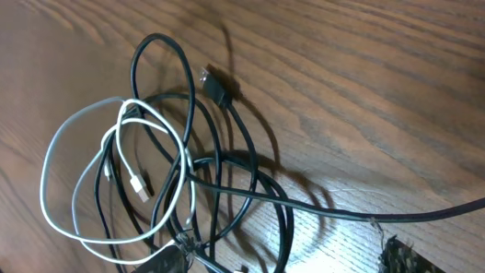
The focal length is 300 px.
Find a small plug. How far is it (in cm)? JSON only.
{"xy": [140, 187], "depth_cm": 28.8}
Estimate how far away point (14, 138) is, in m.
0.415
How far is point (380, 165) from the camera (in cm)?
19.0
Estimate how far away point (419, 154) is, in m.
0.179
